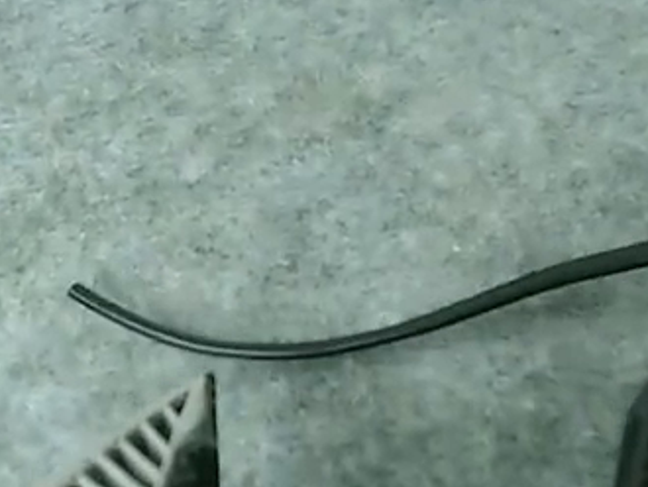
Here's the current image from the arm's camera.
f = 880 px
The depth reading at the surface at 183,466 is 0.105 metres.
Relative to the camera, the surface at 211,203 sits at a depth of 0.200 metres.
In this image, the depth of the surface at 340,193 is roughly 0.195 metres.
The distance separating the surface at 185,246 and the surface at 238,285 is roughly 0.016 metres.
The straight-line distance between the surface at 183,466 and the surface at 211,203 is 0.102 metres.
